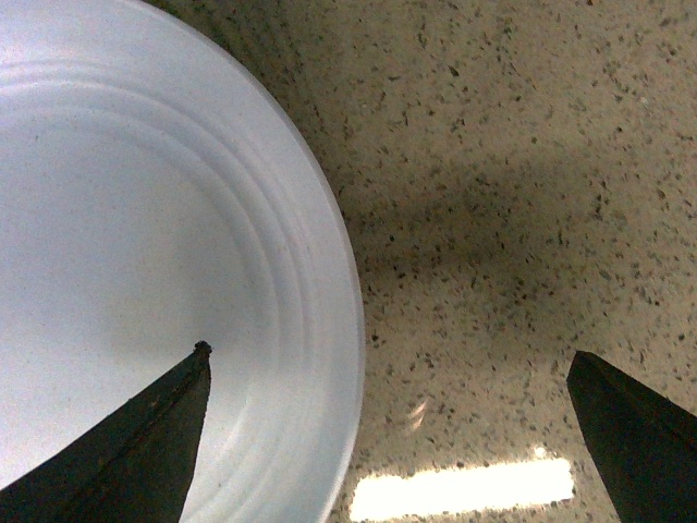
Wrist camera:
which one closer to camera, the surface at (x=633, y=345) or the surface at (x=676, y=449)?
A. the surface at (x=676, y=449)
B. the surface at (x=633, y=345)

A.

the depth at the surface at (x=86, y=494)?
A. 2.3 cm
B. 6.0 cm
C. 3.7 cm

B.

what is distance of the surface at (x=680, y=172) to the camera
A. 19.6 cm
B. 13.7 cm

B.

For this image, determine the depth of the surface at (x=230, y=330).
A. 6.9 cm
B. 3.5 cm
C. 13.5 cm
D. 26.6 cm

C.

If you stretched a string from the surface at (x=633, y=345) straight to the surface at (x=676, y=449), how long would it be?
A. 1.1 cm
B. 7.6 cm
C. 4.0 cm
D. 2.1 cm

B.

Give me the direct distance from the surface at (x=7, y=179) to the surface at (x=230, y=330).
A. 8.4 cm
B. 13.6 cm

A.

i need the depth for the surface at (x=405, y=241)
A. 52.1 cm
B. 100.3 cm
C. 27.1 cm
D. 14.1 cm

D.

